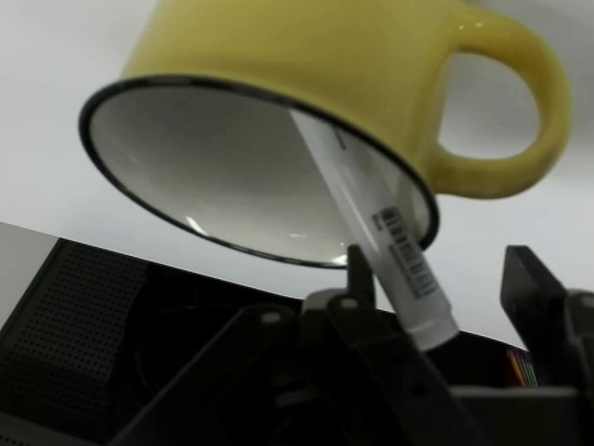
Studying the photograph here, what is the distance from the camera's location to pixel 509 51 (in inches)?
6.01

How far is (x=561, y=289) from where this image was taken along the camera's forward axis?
128 millimetres

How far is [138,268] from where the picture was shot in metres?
0.859

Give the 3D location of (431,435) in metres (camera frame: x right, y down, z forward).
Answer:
(0.020, 0.031, 0.074)

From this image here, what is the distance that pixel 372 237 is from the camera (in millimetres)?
142

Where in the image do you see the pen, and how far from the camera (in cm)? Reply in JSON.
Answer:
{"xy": [402, 270], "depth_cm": 14.0}

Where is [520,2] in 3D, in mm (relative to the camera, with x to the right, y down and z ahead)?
(73, -73, 163)

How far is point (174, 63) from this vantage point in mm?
119

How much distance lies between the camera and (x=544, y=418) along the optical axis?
0.086m

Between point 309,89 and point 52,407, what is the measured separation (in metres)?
0.792

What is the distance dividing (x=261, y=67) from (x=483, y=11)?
0.083 meters

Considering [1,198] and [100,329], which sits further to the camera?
[100,329]

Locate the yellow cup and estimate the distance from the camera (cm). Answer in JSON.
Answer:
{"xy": [290, 24], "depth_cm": 11.7}

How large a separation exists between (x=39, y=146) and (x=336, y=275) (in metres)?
0.232

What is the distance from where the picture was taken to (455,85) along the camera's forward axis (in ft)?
0.667

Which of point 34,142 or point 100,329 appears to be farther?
point 100,329

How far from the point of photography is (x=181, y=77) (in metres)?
0.117

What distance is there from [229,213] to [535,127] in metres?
0.131

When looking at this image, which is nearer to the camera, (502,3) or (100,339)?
(502,3)
